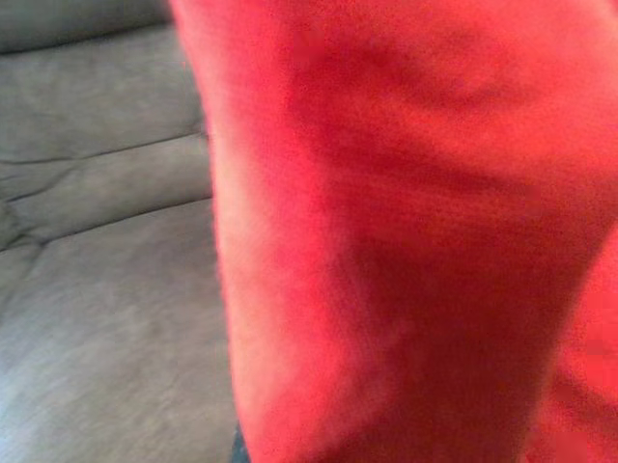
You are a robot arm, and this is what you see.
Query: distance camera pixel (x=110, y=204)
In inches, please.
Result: around 28.4 inches
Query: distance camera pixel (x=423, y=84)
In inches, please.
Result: around 1.9 inches
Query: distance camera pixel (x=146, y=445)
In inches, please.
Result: around 16.4 inches
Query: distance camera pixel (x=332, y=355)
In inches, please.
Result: around 2.2 inches
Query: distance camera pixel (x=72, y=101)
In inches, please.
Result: around 26.3 inches
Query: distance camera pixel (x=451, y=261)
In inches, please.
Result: around 2.0 inches
